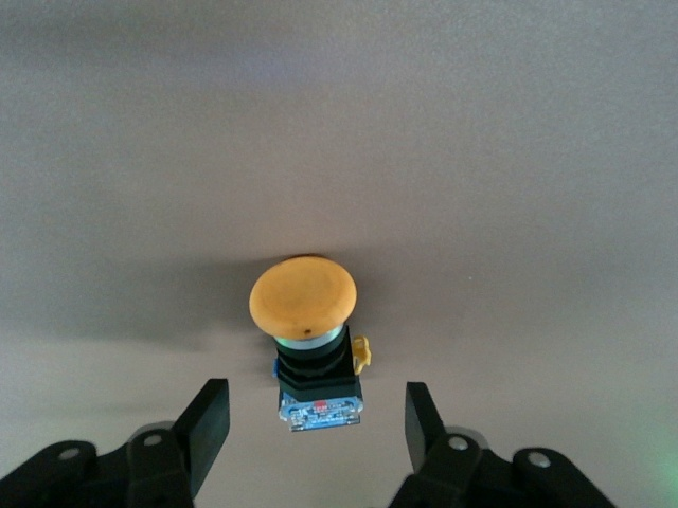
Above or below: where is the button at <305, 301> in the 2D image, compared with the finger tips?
above
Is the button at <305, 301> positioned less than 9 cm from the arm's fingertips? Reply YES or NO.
YES
